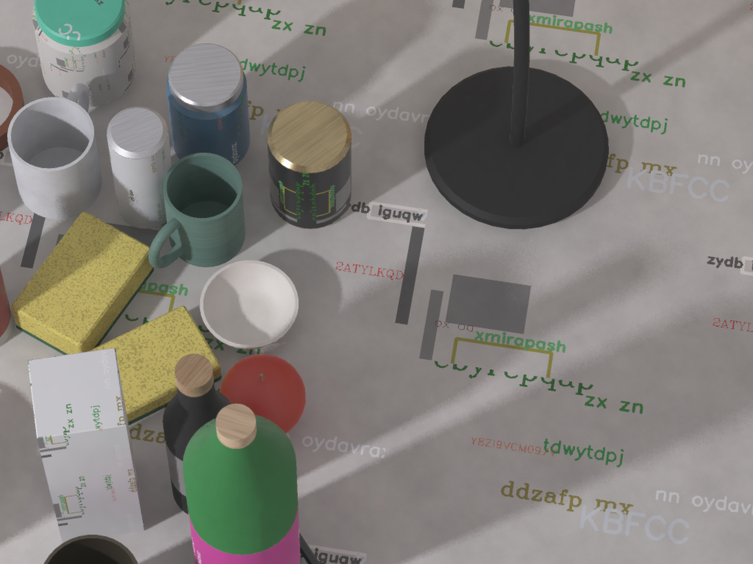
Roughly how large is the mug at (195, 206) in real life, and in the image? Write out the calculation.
Physical span ≈ 10.5 cm
Edge pixels: (194, 153), (197, 266)
Span in the image = √((197 − 194)² + (266 − 153)²) = 113 px
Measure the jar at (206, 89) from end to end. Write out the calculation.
Physical span ≈ 10.2 cm
Edge pixels: (204, 43), (210, 153)
Span in the image = √((210 − 204)² + (153 − 43)²) = 110 px
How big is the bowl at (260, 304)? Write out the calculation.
Physical span ≈ 8.6 cm
Edge pixels: (200, 304), (298, 304)
Span in the image = 298 − 200 = 98 px
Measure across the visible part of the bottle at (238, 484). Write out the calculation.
Physical span ≈ 8.5 cm
Edge pixels: (185, 487), (296, 482)
Span in the image = √((296 − 185)² + (487 − 482)²) = 111 px
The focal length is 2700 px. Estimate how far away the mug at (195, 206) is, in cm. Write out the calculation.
Distance = focal length × physical span / span in the image = 2700 × 10.5 / 113 = 250.9 cm
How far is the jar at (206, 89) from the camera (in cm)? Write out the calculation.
Distance = focal length × physical span / span in the image = 2700 × 10.2 / 110 = 250.4 cm
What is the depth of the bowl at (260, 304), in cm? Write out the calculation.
Distance = focal length × physical span / span in the image = 2700 × 8.6 / 98 = 236.9 cm
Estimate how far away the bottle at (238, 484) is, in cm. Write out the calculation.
Distance = focal length × physical span / span in the image = 2700 × 8.5 / 111 = 206.8 cm
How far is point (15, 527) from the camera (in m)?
2.314
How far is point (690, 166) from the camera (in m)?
2.487
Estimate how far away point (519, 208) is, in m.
2.444
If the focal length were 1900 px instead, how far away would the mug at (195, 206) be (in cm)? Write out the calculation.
Distance = focal length × physical span / span in the image = 1900 × 10.5 / 113 = 176.5 cm
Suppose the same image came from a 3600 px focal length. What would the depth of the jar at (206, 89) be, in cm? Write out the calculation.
Distance = focal length × physical span / span in the image = 3600 × 10.2 / 110 = 333.8 cm
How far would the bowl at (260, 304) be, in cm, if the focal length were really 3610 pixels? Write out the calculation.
Distance = focal length × physical span / span in the image = 3610 × 8.6 / 98 = 316.8 cm
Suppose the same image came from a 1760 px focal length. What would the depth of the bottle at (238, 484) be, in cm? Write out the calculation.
Distance = focal length × physical span / span in the image = 1760 × 8.5 / 111 = 134.8 cm
